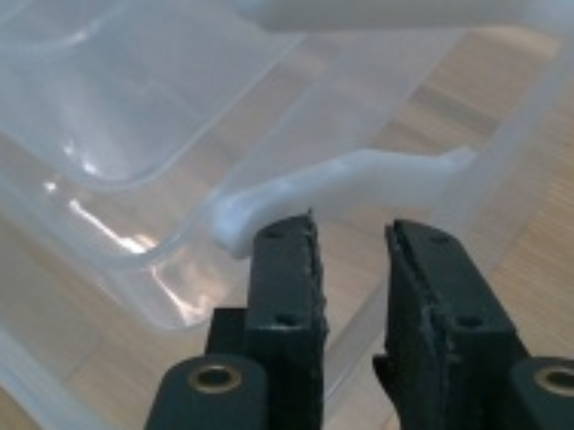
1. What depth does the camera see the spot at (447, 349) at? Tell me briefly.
Approximately 3.0 inches.
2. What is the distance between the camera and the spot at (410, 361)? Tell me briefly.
Somewhere near 3.4 inches.
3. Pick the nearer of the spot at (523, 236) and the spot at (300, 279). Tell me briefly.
It's the spot at (300, 279).
